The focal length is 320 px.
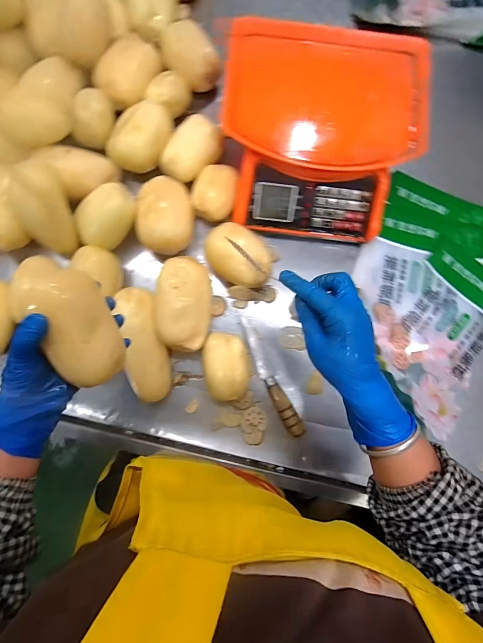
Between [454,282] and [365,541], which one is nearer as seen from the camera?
[365,541]

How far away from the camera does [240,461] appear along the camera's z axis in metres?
0.502

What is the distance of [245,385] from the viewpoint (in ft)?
1.589

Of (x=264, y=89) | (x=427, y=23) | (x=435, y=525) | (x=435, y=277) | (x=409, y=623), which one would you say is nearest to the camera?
(x=409, y=623)

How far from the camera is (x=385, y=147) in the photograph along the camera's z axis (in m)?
0.467

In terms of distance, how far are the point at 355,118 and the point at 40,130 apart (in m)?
0.476

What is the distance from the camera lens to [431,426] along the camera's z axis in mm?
503

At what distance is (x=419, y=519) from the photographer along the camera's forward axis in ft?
0.977

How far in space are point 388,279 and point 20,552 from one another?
1.937 feet

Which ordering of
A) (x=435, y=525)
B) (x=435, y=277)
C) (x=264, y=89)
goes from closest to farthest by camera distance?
(x=435, y=525) → (x=264, y=89) → (x=435, y=277)

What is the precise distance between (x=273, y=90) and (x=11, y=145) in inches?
16.51

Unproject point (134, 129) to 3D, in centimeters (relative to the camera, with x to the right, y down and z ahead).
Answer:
(-16.6, -29.9, 49.6)

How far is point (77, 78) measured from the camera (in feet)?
1.753

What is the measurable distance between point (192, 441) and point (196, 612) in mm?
362

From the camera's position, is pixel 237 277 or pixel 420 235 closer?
pixel 237 277

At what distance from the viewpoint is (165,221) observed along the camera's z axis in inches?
19.30

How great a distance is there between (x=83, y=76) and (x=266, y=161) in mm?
360

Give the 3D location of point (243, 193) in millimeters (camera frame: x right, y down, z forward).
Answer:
(4, -201, 499)

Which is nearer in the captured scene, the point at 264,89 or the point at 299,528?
the point at 299,528

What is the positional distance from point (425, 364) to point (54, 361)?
0.533m

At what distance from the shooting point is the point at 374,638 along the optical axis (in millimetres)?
170

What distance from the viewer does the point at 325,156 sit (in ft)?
1.589

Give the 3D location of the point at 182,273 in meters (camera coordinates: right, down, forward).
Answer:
(-0.088, -0.072, 0.474)
